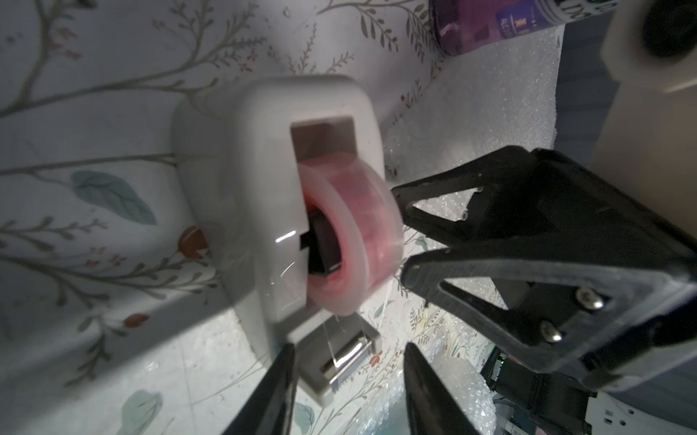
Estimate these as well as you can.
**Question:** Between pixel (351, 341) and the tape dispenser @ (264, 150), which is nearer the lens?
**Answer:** The tape dispenser @ (264, 150).

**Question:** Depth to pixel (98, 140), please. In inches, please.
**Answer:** 2.9 inches.

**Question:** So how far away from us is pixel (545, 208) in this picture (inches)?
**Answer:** 4.4 inches.

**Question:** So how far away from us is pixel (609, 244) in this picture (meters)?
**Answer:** 0.074 meters.

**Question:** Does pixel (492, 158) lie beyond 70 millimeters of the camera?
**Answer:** Yes.

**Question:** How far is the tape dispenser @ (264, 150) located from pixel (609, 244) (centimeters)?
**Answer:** 10.5 centimeters.

